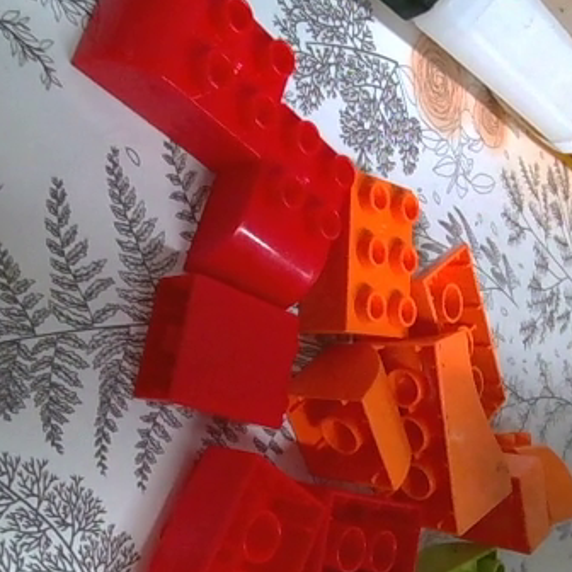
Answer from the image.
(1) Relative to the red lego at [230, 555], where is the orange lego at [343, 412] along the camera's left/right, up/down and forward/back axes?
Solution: 3.1 cm to the right / 3.1 cm up / 2.8 cm forward.
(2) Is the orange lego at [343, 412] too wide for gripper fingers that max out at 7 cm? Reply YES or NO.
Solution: NO.
